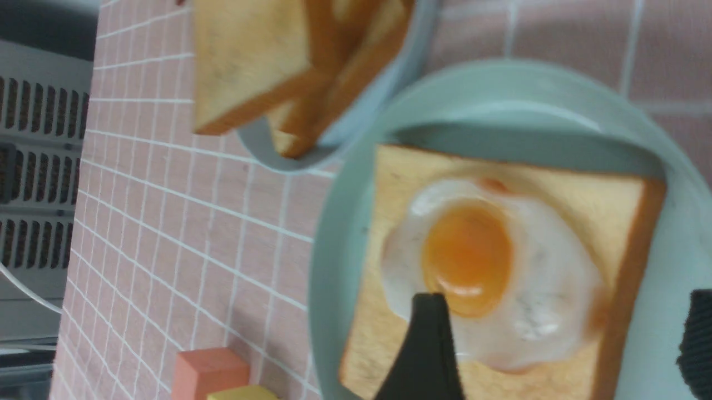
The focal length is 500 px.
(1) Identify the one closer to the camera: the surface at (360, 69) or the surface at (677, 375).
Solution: The surface at (677, 375).
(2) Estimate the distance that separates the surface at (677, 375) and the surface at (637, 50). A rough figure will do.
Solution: 0.10 m.
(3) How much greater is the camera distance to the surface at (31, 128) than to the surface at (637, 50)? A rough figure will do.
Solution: 0.67 m.
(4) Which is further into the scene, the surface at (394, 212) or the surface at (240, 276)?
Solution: The surface at (240, 276).
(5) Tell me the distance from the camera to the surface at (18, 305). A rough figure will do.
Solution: 0.83 m.
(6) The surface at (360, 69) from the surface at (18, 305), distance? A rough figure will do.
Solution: 0.85 m.
